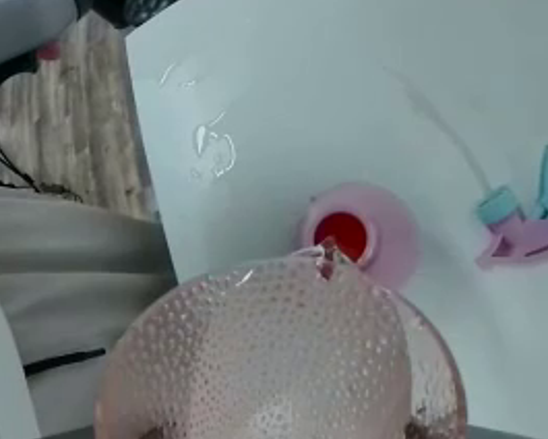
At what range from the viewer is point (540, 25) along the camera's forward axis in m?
0.219

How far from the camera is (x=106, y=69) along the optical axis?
1512 millimetres

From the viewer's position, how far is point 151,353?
2.70 inches

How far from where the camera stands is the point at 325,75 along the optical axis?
28.3 centimetres

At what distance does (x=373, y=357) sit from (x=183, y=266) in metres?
0.265

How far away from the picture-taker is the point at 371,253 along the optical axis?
4.47 inches

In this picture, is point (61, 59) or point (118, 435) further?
point (61, 59)

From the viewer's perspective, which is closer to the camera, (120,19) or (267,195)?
(267,195)

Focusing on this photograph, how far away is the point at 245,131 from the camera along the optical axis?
0.303 metres

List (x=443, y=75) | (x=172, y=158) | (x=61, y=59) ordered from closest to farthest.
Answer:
(x=443, y=75) → (x=172, y=158) → (x=61, y=59)

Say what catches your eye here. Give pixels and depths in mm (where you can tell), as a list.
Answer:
- pink dimpled glass cup (253,355)
- small pink container (354,235): 115 mm

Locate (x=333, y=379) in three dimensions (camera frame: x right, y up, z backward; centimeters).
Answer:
(1.5, -4.0, -7.1)

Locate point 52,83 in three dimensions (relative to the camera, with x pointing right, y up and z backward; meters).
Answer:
(-1.334, 0.861, -1.672)

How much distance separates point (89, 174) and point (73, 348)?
1427mm

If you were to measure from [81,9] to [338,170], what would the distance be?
214mm

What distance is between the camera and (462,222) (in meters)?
0.231

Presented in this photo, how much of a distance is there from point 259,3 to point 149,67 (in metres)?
0.144

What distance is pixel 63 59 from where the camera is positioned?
166.8 cm
